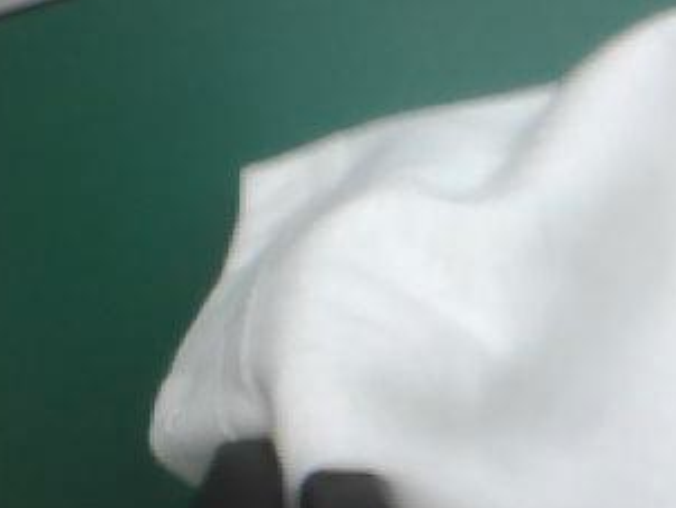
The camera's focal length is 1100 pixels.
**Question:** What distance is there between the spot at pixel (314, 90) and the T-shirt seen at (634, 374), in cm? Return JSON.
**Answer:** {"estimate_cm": 9.2}

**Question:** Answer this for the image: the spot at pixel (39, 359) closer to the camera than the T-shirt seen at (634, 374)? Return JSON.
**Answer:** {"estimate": false}

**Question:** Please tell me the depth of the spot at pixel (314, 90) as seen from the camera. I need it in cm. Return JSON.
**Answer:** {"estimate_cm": 23.8}

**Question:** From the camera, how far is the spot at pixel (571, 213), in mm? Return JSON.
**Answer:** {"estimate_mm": 190}

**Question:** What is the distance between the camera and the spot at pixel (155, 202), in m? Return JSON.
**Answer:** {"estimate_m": 0.233}

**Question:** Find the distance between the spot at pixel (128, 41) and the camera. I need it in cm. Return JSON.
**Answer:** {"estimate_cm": 25.1}

